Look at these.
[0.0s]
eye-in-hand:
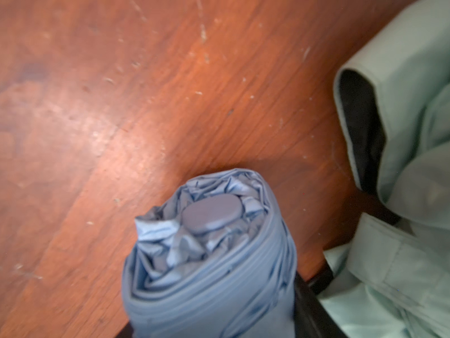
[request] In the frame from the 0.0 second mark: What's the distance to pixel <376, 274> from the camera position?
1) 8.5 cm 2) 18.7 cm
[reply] 1
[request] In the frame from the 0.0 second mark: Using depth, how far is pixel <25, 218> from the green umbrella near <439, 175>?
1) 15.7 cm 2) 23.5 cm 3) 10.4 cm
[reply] 1
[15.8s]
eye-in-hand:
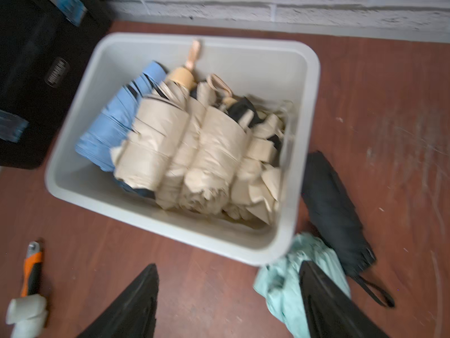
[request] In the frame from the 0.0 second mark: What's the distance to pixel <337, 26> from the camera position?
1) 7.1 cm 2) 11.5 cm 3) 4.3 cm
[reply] 1
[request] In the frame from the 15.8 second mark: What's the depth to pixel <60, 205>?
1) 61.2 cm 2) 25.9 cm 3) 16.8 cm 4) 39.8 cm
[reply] 4
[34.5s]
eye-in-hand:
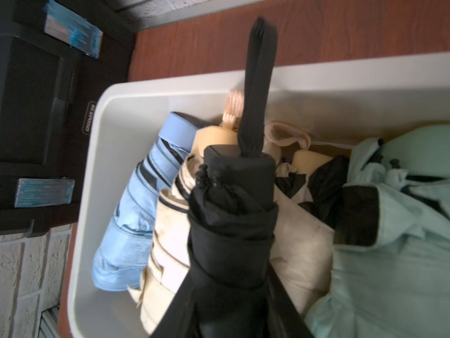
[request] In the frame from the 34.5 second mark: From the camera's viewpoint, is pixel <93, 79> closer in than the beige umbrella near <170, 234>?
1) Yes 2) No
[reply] 2
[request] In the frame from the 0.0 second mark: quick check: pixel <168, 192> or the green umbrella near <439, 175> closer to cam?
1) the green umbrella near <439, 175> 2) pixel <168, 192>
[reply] 1
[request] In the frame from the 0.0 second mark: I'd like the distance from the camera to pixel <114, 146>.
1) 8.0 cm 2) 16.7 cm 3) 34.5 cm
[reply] 1
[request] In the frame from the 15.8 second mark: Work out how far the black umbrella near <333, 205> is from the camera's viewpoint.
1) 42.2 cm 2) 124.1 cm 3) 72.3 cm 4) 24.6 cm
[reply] 4
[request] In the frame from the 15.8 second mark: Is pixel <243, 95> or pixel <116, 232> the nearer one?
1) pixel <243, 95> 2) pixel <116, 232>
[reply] 1
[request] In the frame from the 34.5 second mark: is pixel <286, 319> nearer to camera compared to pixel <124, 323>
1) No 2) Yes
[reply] 2
